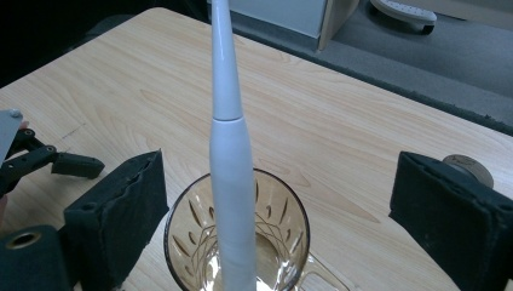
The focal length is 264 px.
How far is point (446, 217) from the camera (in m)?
0.070
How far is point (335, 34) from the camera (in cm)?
147.5
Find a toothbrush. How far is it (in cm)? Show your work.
Location: (233, 182)
Edges: (209, 147), (249, 143)
Apparent size = √((249 − 209)² + (147 − 143)²) = 40 px
True size ≈ 2.1 cm
Distance from the camera = focal length × true size ÷ apparent size = 264 × 2.1 ÷ 40 = 13.9 cm
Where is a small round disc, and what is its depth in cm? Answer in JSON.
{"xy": [470, 166], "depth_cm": 28.4}
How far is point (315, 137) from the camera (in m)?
0.305
